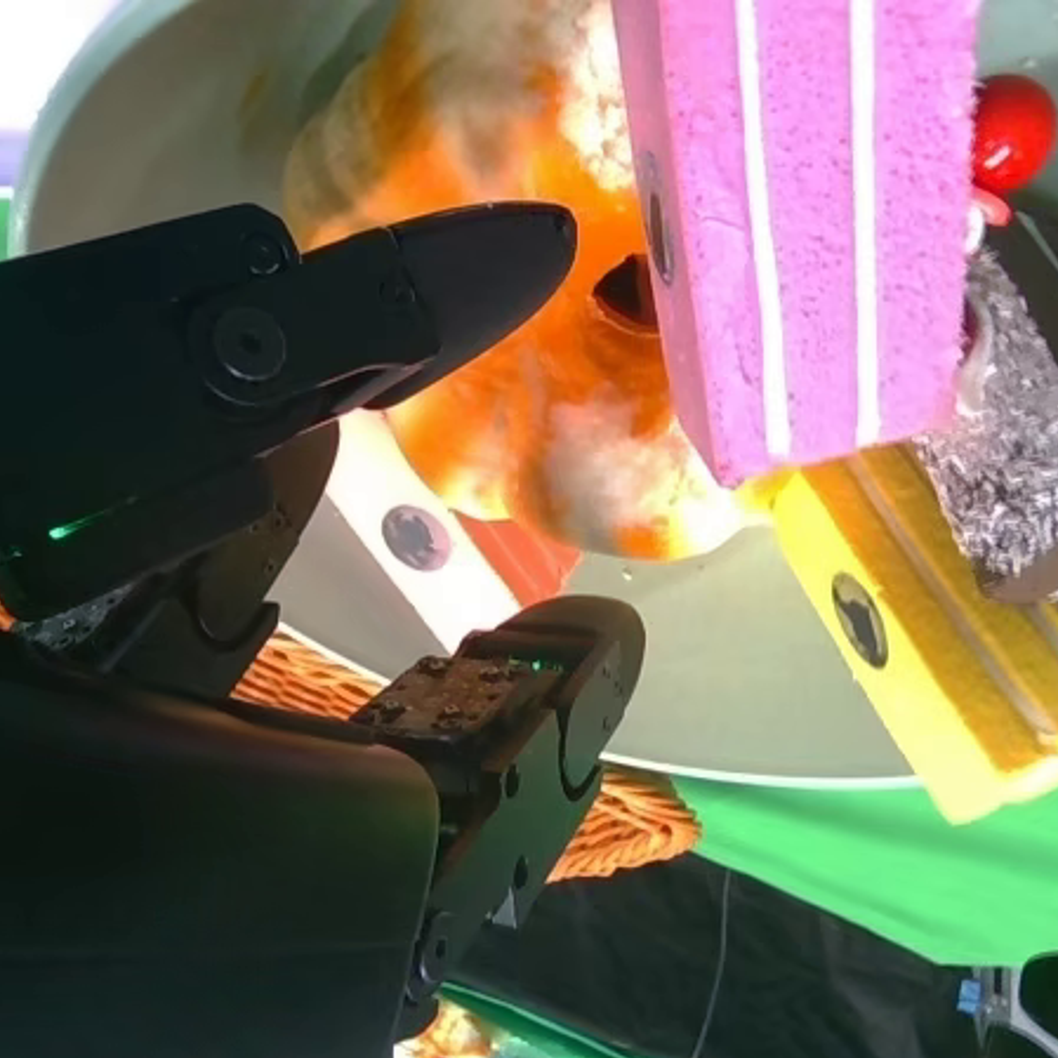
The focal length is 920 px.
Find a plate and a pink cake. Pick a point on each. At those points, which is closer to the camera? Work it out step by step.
Plate: pixel (173, 116), depth ≈ 12.7 cm
Pink cake: pixel (802, 128), depth ≈ 10.4 cm
Depths: 10.4 < 12.7
Answer: pink cake
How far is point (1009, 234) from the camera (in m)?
0.138
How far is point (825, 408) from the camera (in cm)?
12.1
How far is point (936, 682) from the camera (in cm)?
13.8
